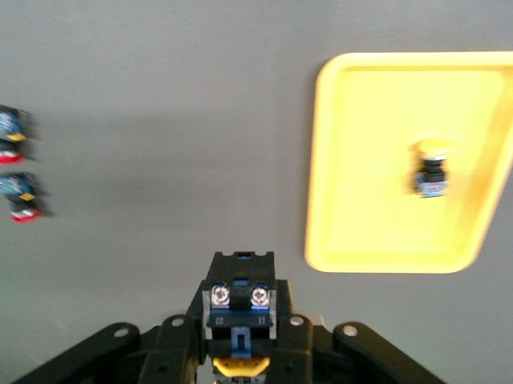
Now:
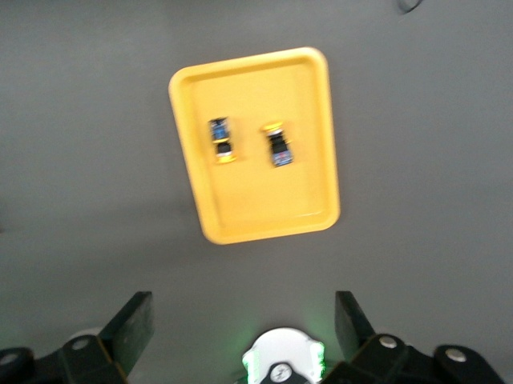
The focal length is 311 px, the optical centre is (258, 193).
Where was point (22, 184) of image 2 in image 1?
[86, 164]
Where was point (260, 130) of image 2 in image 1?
[412, 148]
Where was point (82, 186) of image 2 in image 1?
[164, 177]
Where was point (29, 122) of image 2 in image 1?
[109, 86]
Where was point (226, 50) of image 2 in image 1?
[406, 35]
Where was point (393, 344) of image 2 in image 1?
on the gripper
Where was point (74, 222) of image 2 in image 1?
[144, 218]
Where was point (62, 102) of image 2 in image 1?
[159, 68]
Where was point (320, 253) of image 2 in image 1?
[426, 291]
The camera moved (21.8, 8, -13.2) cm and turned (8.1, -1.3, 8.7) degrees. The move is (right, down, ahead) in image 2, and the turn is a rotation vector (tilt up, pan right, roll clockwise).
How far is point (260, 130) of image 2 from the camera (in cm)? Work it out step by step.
Same point in image 1: (412, 148)
Lens distortion: small
Without the rotation = (412, 148) rotated by (-8.1, 1.3, -8.7) degrees = (413, 169)
Parallax in x = 413 − 260 = 153 px
Pixels from centre = 413 − 258 = 155 px
Depth = (focal length × move right − pixels from centre × move ahead) ÷ parallax = (311 × 21.8 − 155 × (-13.2)) ÷ 153 = (6779.8 − (-2046)) ÷ 153 = 8825.8 ÷ 153 = 57.7 cm
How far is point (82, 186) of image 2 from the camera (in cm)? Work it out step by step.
Same point in image 1: (164, 177)
Lens distortion: small
Without the rotation = (164, 177) rotated by (-8.1, 1.3, -8.7) degrees = (173, 235)
Parallax in x = 173 − 82 = 91 px
Pixels from centre = 173 − 258 = -85 px
Depth = (focal length × move right − pixels from centre × move ahead) ÷ parallax = (311 × 21.8 − (-85) × (-13.2)) ÷ 91 = (6779.8 − 1122) ÷ 91 = 5657.8 ÷ 91 = 62.2 cm
